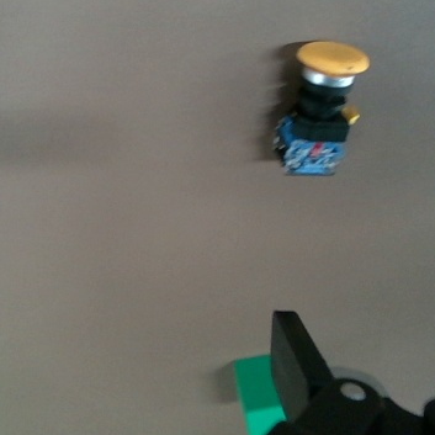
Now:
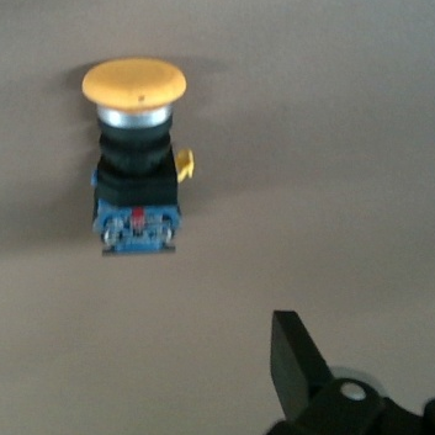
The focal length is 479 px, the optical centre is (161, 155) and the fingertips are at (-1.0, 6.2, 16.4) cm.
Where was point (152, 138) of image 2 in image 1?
[338, 95]
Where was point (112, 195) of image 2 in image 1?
[304, 132]
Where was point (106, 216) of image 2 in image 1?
[298, 146]
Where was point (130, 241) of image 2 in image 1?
[307, 166]
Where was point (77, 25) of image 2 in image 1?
[295, 16]
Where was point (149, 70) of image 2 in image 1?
[345, 51]
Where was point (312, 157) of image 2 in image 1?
[424, 119]
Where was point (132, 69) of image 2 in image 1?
[333, 49]
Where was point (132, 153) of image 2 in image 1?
[322, 104]
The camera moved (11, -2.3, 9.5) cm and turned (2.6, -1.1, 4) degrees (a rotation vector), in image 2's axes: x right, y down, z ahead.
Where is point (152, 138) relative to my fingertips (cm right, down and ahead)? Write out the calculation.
In image 1: (338, 95)
Lens distortion: small
Corrected for the turn = (338, 95) rotated by (-2.6, 1.1, -4) degrees = (344, 104)
Disparity in x = 344 - 152 = 192 px
Pixels from centre = 344 - 161 = 183 px
Depth = (focal length × move right - pixels from centre × move ahead) / disparity = (479 × 11 - 183 × 9.5) / 192 = (5269 - 1738.5) / 192 = 3530.5 / 192 = 18.4 cm
Right of the camera = (x - centre x) × depth / focal length = (152 - 161) × 18.4 / 479 = -0.3 cm
Down from the camera = (y - centre y) × depth / focal length = (138 - 155) × 18.4 / 479 = -0.7 cm
From the fingertips = (right, down, depth) - fingertips = (-0.3, -0.7, 18.4) - (-1.0, 6.2, 16.4) = (0.7, -6.9, 2.0) cm
Between the fingers? no
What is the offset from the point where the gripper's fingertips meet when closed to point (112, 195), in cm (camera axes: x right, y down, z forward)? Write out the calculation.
In image 1: (304, 132)
Lens distortion: small
Corrected for the turn = (304, 132) rotated by (-2.6, 1.1, -4) degrees = (313, 143)
Disparity in x = 313 - 112 = 201 px
Pixels from centre = 313 - 161 = 152 px
Depth = (focal length × move right - pixels from centre × move ahead) / disparity = (479 × 11 - 152 × 9.5) / 201 = (5269 - 1444) / 201 = 3825 / 201 = 19.0 cm
Right of the camera = (x - centre x) × depth / focal length = (112 - 161) × 19.0 / 479 = -1.9 cm
Down from the camera = (y - centre y) × depth / focal length = (195 - 155) × 19.0 / 479 = 1.6 cm
From the fingertips = (right, down, depth) - fingertips = (-1.9, 1.6, 19.0) - (-1.0, 6.2, 16.4) = (-0.9, -4.6, 2.6) cm
Between the fingers? no
